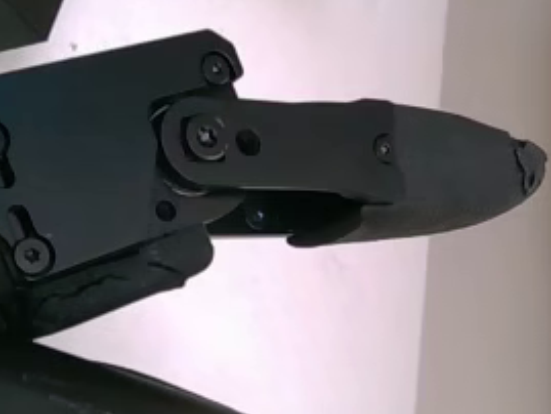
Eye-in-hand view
Q1. what is distance of the point at (338, 132) to the camera
A1. Approximately 3.9 inches.

Q2. distance from camera to the point at (447, 52)?
A2. Somewhere near 35.4 inches.

Q3. Let me know the depth of the point at (125, 91).
A3. Its depth is about 3.4 inches.

Q4. Can you tell if the point at (39, 167) is more than 1.7 inches away from the camera? (yes/no)
A4. Yes.

